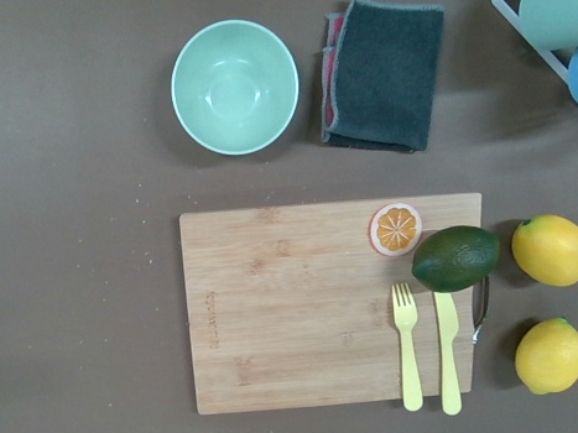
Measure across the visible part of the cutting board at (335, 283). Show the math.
True size: about 23.8 cm
Opposite edges: (329, 203), (345, 402)
Apparent size = sqrt((345 - 329)^2 + (402 - 203)^2) = 200 px
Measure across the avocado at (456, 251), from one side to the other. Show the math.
True size: about 6.5 cm
Opposite edges: (456, 225), (456, 290)
Apparent size = 290 - 225 = 65 px
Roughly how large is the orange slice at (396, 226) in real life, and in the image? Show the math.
True size: about 5.7 cm
Opposite edges: (396, 203), (396, 255)
Apparent size = 255 - 203 = 52 px
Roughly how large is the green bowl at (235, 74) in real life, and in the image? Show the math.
True size: about 12.1 cm
Opposite edges: (235, 20), (235, 154)
Apparent size = 154 - 20 = 134 px
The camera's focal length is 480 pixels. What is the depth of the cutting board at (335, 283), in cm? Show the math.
Depth = focal length * true size / apparent size = 480 * 23.8 / 200 = 57.1 cm
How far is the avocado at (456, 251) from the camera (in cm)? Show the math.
Depth = focal length * true size / apparent size = 480 * 6.5 / 65 = 48.0 cm
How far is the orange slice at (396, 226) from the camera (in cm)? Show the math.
Depth = focal length * true size / apparent size = 480 * 5.7 / 52 = 52.6 cm
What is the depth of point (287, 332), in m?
0.551
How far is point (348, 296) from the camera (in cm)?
54.2
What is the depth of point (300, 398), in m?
0.572
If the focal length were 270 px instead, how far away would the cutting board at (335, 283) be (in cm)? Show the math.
Depth = focal length * true size / apparent size = 270 * 23.8 / 200 = 32.1 cm
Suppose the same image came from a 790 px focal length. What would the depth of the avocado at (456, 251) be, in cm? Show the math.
Depth = focal length * true size / apparent size = 790 * 6.5 / 65 = 79.0 cm
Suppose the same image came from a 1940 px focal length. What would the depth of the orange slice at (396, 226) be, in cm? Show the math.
Depth = focal length * true size / apparent size = 1940 * 5.7 / 52 = 212.7 cm
